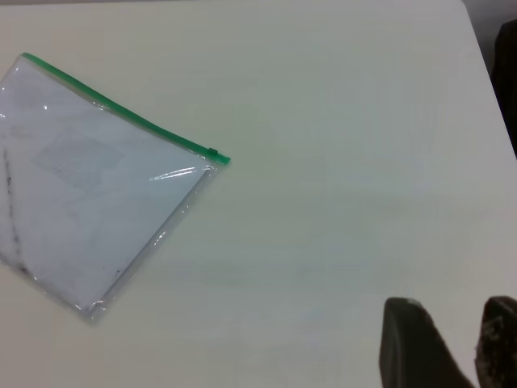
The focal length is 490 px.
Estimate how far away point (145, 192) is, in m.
0.57
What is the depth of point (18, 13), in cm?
73.1
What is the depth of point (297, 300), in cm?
50.0
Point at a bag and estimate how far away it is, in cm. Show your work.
Location: (89, 203)
Endpoints: (19, 270), (123, 107)
Size in pixels = sqrt((123 - 19)**2 + (270 - 107)**2) = 193 px
Actual size ~ 23.2 cm
Distance = focal length * actual size / size in pixels = 490 * 23.2 / 193 = 58.9 cm
